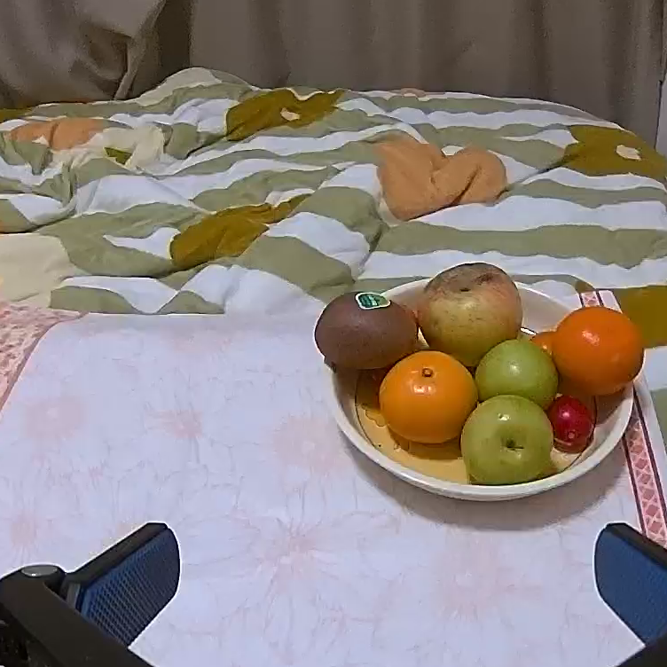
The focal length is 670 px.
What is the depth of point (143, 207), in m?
0.970
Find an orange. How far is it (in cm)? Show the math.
Location: (428, 390)
Edges: (403, 438), (450, 356)
Apparent size = √((450 − 403)² + (438 − 356)²) = 95 px
Actual size ≈ 5.7 cm
Distance from the camera = focal length × actual size / apparent size = 670 × 5.7 / 95 = 40.2 cm
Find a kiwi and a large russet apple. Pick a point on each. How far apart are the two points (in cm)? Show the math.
Kiwi: at (364, 330), depth ≈ 40.4 cm
Large russet apple: at (468, 306), depth ≈ 42.3 cm
Gap in the image plane ≈ 6.8 cm
Depth gap = 42.3 − 40.4 = 1.9 cm
Straight-line distance = √(gap in the image plane² + depth gap²) = √(6.8² + 1.9²) = 7.1 cm
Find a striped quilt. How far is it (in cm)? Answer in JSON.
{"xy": [202, 194], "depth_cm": 103.9}
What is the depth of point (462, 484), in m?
0.355
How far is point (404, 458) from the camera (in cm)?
40.4
